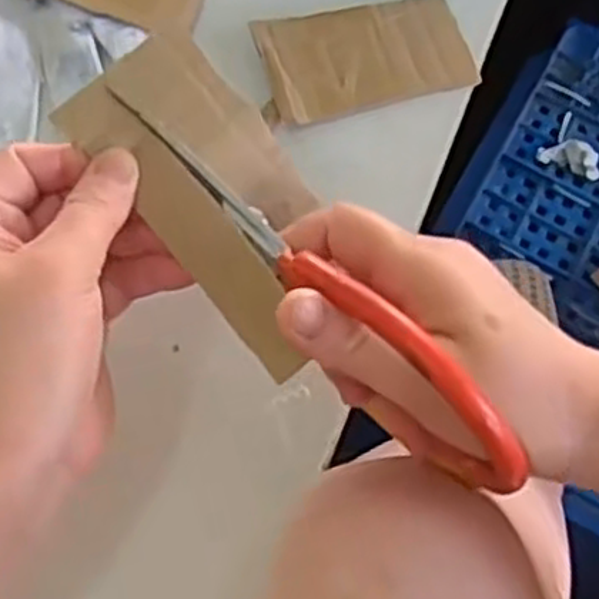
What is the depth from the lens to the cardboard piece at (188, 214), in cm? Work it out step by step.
Opposite edges: (69, 97), (303, 364)
Actual size across the view ≈ 12.4 cm
Size in pixels = √((303 - 69)² + (364 - 97)²) = 355 px
Focal length ≈ 950 px
Depth = focal length × actual size / size in pixels = 950 × 12.4 / 355 = 33.2 cm
